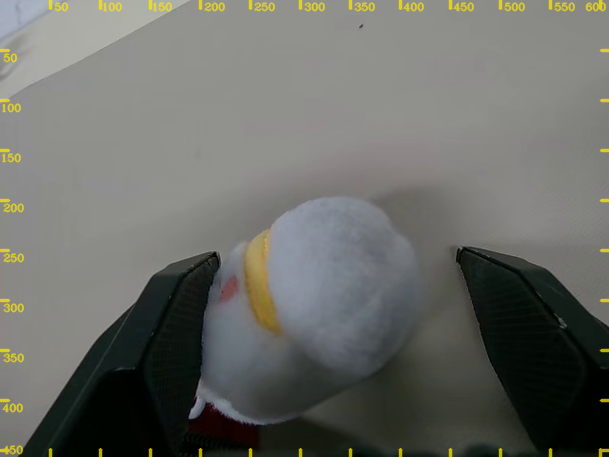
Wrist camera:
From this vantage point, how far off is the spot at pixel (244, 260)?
Along the camera's viewing axis, the spot at pixel (244, 260) is 3.4 in out.
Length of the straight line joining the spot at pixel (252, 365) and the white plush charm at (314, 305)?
The real-world distance between the spot at pixel (252, 365) and the white plush charm at (314, 305) is approximately 0.8 in.
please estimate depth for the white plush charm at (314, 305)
In camera coordinates, the white plush charm at (314, 305) has a depth of 2.9 in.
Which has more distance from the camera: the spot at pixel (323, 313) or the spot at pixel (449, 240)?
When the spot at pixel (449, 240) and the spot at pixel (323, 313) are compared by camera distance, the farther is the spot at pixel (449, 240).
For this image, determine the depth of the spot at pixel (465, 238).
Relative to the camera, the spot at pixel (465, 238) sits at a depth of 4.0 in.
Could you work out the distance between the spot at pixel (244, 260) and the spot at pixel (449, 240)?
Measured point to point, the spot at pixel (244, 260) and the spot at pixel (449, 240) are 2.2 in apart.
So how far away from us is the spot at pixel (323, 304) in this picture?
The distance between the lens and the spot at pixel (323, 304) is 2.9 in.
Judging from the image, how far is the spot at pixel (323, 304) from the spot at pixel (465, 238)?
Straight-line distance, the spot at pixel (323, 304) to the spot at pixel (465, 238): 2.0 in.
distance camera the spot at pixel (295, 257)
The depth of the spot at pixel (295, 257) is 3.1 in.
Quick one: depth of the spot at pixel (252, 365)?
Relative to the camera, the spot at pixel (252, 365) sits at a depth of 3.1 in.
